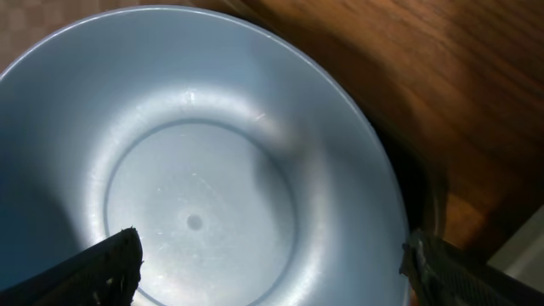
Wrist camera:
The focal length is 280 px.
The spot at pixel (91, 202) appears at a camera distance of 168 millimetres.
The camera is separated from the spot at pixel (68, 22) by 161 millimetres.
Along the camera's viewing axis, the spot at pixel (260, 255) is 156 millimetres out.
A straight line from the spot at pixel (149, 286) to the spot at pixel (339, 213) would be 125 millimetres long.
